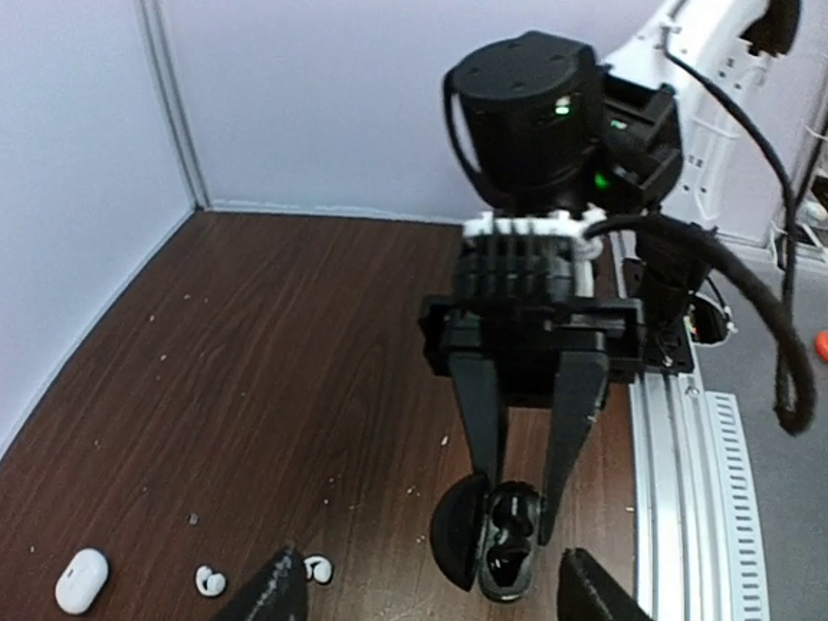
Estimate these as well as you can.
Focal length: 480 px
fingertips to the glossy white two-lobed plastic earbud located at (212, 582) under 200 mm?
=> No
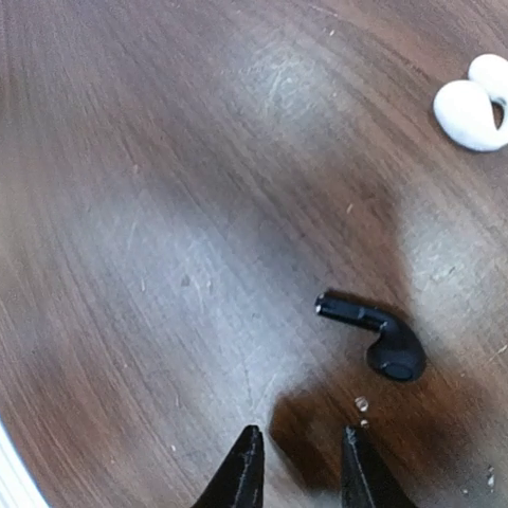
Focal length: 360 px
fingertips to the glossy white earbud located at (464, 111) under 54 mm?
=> No
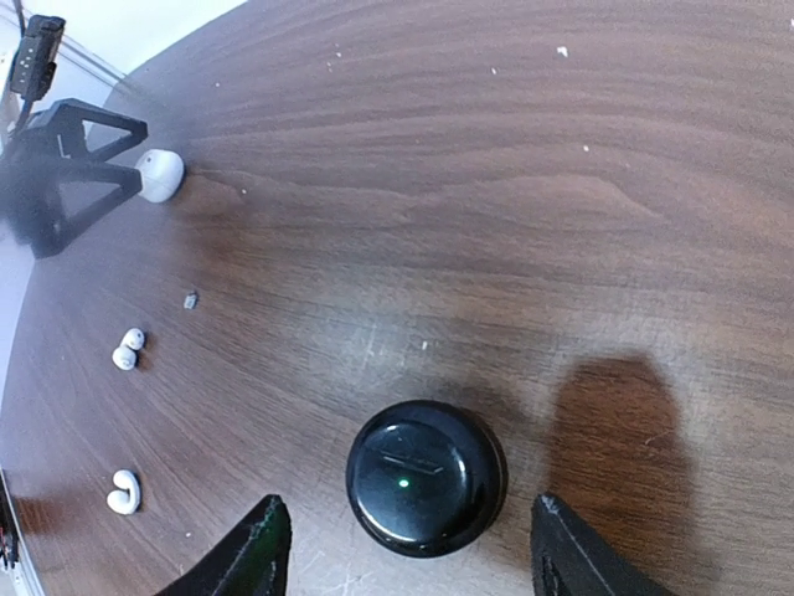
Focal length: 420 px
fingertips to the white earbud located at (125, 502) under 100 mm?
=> No
